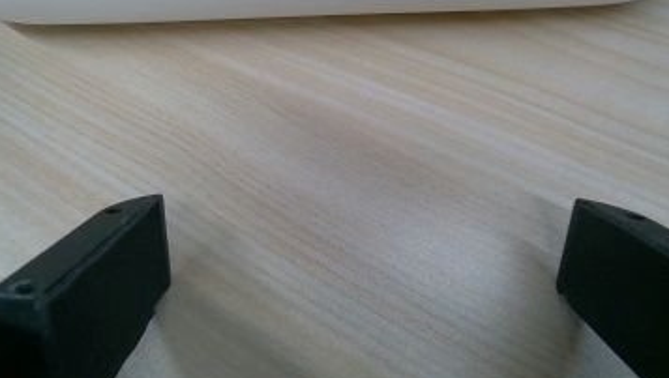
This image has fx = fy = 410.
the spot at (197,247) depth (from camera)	110 mm
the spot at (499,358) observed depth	105 mm
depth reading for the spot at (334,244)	118 mm
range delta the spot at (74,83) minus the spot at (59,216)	23 mm
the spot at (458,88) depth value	140 mm
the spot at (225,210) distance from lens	123 mm
